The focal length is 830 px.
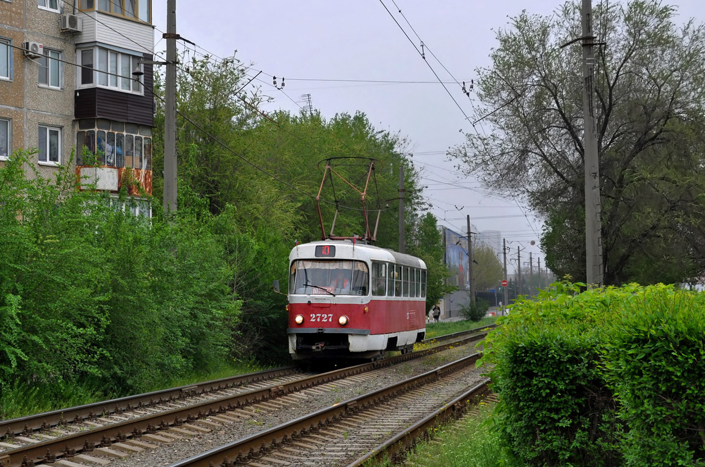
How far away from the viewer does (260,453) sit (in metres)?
9.97

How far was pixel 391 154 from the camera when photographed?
58.0m

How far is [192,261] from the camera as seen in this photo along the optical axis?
17.1m

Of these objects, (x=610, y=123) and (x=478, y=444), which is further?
(x=610, y=123)

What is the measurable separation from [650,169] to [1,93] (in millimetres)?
23316

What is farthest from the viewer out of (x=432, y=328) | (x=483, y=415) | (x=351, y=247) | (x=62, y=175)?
(x=432, y=328)

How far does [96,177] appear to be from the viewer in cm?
1539

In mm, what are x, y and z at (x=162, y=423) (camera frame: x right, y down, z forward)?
(-2629, 2621, 11568)

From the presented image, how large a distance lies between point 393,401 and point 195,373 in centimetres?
473

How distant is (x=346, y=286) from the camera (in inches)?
800

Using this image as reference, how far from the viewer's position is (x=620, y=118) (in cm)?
3060

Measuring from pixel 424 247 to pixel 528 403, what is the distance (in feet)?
177

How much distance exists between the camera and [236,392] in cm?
1561

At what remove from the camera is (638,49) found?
29979mm

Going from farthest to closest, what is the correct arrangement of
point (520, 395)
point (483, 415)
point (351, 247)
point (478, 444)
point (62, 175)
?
point (351, 247)
point (62, 175)
point (483, 415)
point (478, 444)
point (520, 395)

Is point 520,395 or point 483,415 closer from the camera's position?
point 520,395

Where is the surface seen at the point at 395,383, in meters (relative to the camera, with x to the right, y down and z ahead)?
(0.91, 3.15, 17.56)

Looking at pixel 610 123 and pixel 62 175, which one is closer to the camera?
pixel 62 175

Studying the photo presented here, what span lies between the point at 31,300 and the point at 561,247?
26.2 metres

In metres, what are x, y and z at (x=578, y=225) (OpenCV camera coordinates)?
(8.86, -0.30, 32.63)

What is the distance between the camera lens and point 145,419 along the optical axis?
11318 millimetres

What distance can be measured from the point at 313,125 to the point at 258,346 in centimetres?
3385

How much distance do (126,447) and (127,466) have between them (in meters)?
0.88
